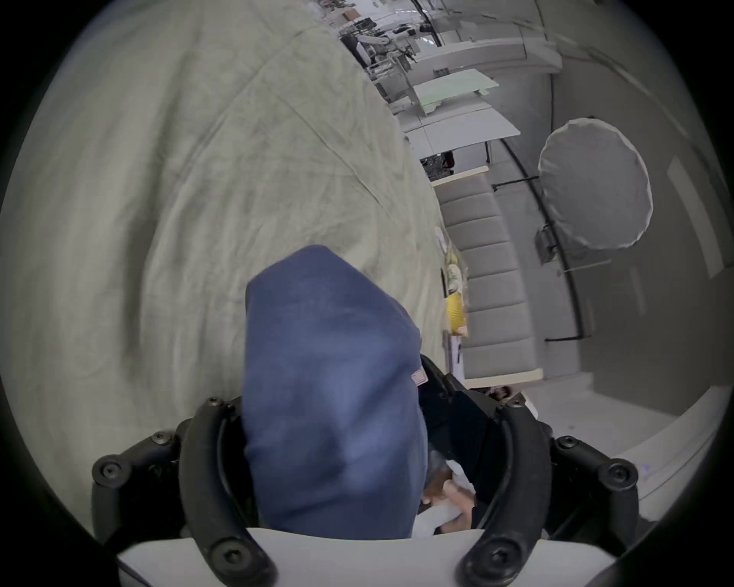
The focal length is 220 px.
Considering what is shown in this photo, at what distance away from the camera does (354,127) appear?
0.797 ft

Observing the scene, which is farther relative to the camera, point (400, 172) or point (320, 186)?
point (400, 172)

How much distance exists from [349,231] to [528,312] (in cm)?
99.1

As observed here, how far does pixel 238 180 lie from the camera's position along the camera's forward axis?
8.9 cm

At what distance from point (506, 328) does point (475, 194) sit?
0.74 meters

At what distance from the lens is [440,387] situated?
0.18 metres

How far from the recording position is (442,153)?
225.5 centimetres

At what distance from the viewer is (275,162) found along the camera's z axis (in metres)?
0.11

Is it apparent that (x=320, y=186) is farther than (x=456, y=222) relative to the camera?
No

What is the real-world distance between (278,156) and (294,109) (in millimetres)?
68

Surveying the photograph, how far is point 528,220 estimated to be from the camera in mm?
5353

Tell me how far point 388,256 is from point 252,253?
0.18 m

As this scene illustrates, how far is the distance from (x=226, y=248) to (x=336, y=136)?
0.19m

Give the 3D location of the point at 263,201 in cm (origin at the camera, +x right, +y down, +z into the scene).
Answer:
(-5.7, -5.1, 10.5)

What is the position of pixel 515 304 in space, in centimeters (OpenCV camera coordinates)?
(68.2, 4.4, 85.3)

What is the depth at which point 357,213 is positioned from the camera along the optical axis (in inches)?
7.96

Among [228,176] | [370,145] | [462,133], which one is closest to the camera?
[228,176]

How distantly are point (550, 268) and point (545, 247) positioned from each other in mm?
624

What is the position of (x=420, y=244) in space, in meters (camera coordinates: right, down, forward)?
(0.118, -0.111, 0.461)

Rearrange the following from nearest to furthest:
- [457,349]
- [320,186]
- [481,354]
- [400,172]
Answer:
[320,186] → [400,172] → [457,349] → [481,354]

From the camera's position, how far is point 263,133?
0.338 ft

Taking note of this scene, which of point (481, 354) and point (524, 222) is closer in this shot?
point (481, 354)

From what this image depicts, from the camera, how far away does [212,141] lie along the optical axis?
72 mm
